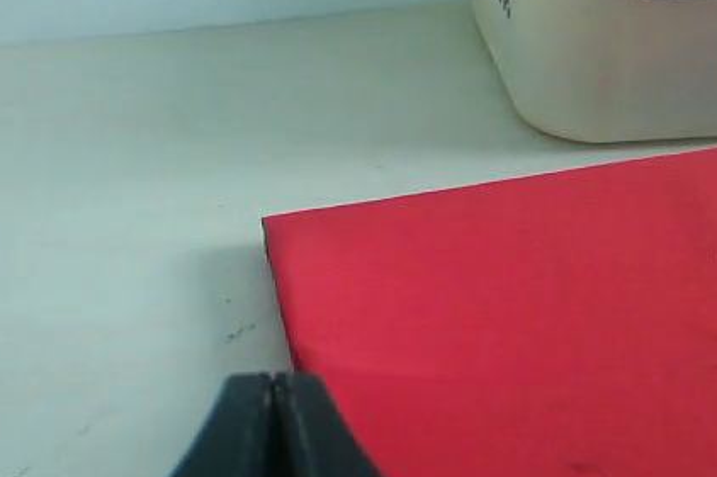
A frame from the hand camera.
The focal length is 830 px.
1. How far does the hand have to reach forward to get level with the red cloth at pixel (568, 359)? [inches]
7.5
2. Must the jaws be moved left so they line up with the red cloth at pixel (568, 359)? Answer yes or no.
No.
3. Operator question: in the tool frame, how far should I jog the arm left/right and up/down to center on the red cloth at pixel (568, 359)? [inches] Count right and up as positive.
(4.6, -3.9)
